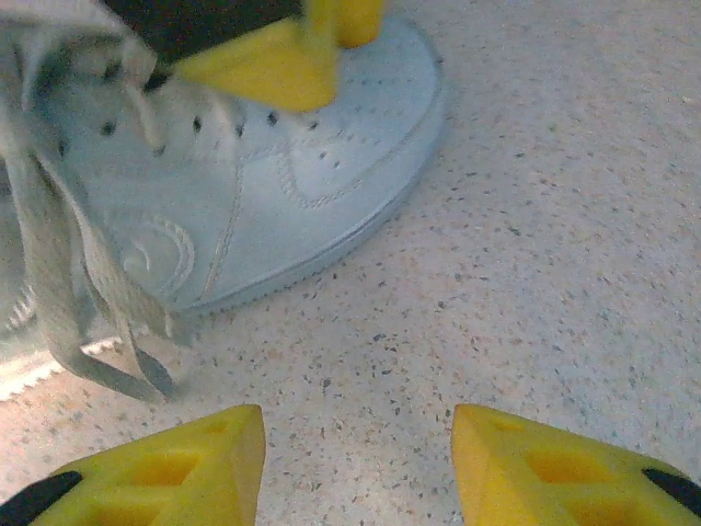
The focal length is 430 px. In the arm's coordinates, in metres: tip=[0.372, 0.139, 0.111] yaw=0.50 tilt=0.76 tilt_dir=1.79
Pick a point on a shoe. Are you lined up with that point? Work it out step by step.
Shoe: pixel (208, 199)
Spot straight below the gripper: (300, 406)
Gap right in the picture ≈ -0.039 m
Gap up in the picture ≈ 0.066 m
Picture right, in the arm's axes = (cos(yaw), sin(yaw)) = (cos(0.50), sin(0.50)) = (0.878, 0.479)
Picture up, in the arm's axes = (-sin(yaw), cos(yaw)) = (-0.479, 0.878)
Move = gap right × picture right + gap up × picture up = -0.039 × (0.878, 0.479) + 0.066 × (-0.479, 0.878) = (-0.066, 0.039) m
Goal = tip + move = (0.372, 0.139) + (-0.066, 0.039) = (0.306, 0.178) m
Length of the move = √((-0.066)² + 0.039²) = 0.077 m
Lined up (within 0.02 m)? 0.077 ≥ 0.02, so no
